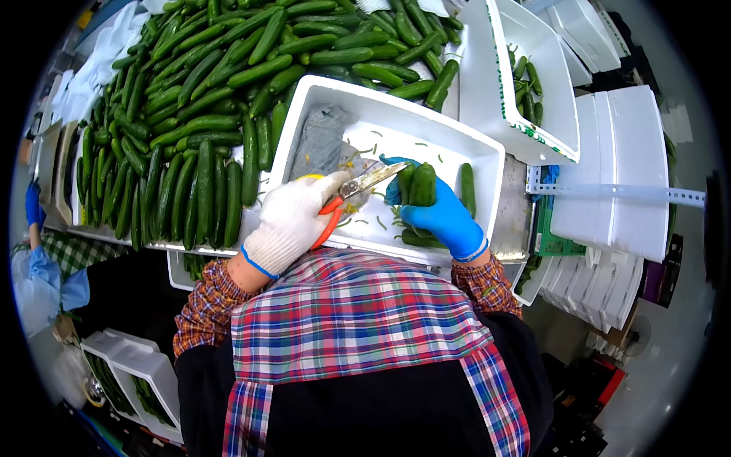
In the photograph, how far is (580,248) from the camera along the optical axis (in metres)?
0.617

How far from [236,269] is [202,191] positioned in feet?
0.703

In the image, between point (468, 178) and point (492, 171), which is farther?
point (468, 178)

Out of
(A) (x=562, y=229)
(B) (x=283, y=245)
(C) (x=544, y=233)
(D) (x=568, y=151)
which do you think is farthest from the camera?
(C) (x=544, y=233)

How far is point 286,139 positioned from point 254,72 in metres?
0.169

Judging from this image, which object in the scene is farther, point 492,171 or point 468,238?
point 492,171

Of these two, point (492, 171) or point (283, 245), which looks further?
point (492, 171)

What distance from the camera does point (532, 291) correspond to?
1.130 m

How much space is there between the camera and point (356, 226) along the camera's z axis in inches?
18.34

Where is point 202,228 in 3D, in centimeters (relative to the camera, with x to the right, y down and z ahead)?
(-31.5, -0.3, 37.4)

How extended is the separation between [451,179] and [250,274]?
0.452 m

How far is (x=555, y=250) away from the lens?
0.594 m

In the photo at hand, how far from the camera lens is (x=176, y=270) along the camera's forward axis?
79.8cm

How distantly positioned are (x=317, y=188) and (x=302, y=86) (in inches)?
7.79

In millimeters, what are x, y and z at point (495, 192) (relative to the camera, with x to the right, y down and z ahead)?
(263, -75, 419)

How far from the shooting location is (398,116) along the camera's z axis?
0.391 meters

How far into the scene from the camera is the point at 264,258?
10.04 inches

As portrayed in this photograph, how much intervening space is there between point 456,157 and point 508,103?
0.185 m

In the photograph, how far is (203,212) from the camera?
36.3 centimetres

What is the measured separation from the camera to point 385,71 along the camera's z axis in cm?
41.6

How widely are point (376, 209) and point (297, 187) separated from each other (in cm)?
23.5

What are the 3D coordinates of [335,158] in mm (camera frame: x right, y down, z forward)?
(-54, -128, 401)

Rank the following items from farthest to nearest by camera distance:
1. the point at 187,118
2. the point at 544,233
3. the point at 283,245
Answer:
1. the point at 544,233
2. the point at 187,118
3. the point at 283,245
